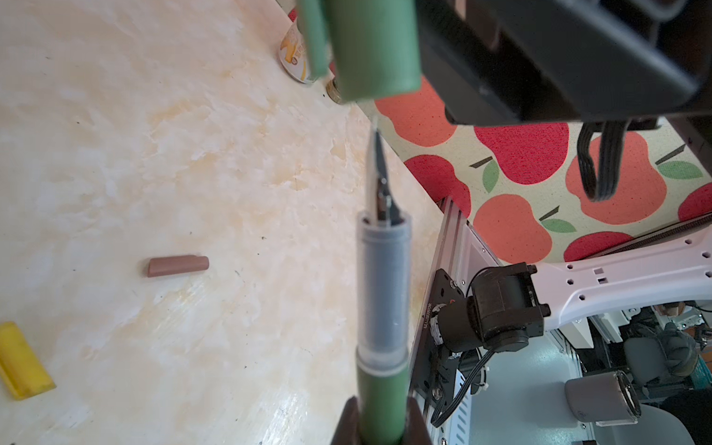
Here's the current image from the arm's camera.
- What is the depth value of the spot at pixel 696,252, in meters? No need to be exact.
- The depth is 0.28 m.
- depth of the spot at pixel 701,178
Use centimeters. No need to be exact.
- Looks like 50 cm.
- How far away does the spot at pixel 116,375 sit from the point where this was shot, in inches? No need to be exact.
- Maybe 8 in.
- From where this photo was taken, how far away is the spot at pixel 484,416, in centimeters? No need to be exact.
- Depth: 43 cm.
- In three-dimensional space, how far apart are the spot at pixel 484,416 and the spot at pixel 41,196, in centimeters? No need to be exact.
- It comes to 53 cm.
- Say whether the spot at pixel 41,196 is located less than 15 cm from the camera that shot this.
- no
